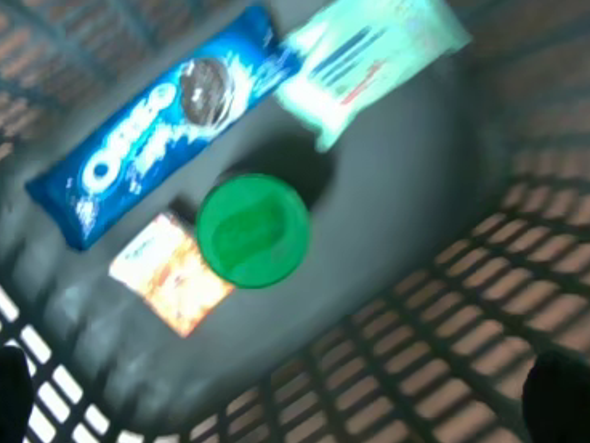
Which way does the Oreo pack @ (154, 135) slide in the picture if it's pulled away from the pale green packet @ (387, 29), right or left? left
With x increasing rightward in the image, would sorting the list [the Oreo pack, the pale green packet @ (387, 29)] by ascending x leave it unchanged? yes
